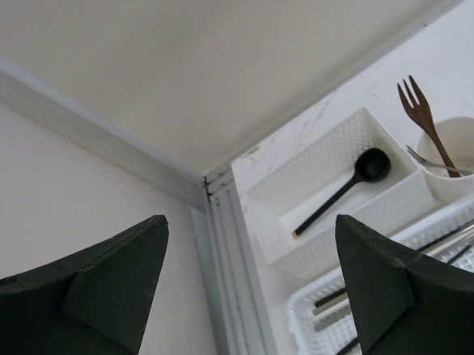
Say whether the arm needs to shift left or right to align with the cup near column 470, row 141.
Right
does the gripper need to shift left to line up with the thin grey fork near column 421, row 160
No
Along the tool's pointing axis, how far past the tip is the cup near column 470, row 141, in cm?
Approx. 17.9cm
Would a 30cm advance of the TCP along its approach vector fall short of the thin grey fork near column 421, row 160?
No
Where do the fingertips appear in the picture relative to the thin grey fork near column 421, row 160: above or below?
Below
